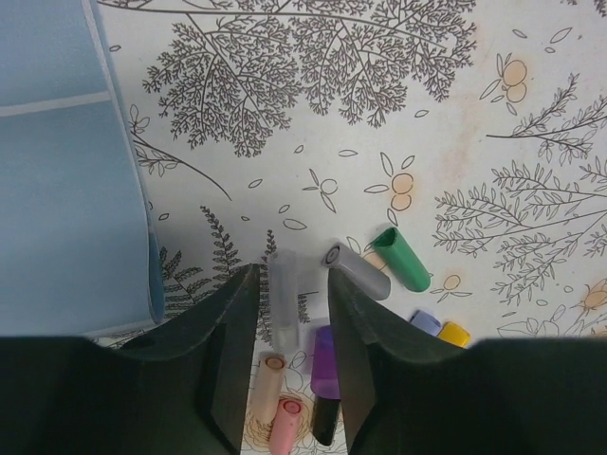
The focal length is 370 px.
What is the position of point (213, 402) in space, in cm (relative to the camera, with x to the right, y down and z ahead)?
(-1.7, 3.5, 7.5)

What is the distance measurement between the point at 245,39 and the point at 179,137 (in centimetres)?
4.1

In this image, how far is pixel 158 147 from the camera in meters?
0.13

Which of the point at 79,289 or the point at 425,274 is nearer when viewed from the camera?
the point at 79,289

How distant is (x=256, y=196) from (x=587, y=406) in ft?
0.41

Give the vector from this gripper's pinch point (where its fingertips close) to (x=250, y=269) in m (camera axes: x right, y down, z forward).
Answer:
(-0.016, -0.003, -0.009)

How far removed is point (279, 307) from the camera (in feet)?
0.55

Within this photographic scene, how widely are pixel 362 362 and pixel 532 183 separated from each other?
13.7cm

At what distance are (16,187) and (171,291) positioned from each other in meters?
0.07

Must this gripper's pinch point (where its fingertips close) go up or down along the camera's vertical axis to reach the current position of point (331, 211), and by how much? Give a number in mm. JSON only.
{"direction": "up", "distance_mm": 26}

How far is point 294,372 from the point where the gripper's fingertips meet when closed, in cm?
6.0

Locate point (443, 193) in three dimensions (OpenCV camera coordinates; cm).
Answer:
(6.3, -1.6, 16.0)

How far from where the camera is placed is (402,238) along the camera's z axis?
15.8 cm

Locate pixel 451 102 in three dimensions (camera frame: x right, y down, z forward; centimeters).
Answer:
(6.2, -5.1, 14.6)

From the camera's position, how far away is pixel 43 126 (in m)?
0.12

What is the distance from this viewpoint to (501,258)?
17.7cm

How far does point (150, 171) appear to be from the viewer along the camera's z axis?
13.6 centimetres

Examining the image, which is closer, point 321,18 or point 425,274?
point 321,18

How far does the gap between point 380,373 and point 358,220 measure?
0.10 meters

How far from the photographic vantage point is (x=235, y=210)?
147mm

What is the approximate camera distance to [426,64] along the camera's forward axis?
5.48 inches

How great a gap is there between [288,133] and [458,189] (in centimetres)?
7.8

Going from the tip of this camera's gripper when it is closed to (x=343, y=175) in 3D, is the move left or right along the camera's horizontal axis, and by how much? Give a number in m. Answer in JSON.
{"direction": "right", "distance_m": 0.020}

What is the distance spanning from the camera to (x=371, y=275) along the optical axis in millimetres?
157

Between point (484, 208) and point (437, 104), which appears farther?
point (484, 208)

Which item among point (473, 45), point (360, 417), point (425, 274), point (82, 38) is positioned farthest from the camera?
point (425, 274)

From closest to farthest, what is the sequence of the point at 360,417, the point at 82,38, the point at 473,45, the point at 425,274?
1. the point at 360,417
2. the point at 82,38
3. the point at 473,45
4. the point at 425,274
